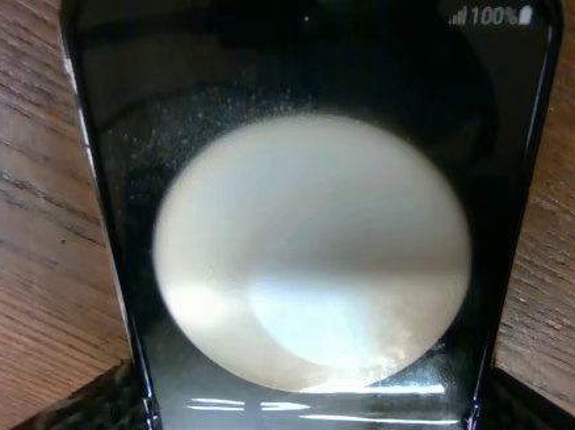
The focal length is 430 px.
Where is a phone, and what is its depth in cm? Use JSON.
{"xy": [192, 67], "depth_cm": 6.2}
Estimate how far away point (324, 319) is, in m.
0.076
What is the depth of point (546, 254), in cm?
8.8
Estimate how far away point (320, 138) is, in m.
0.064
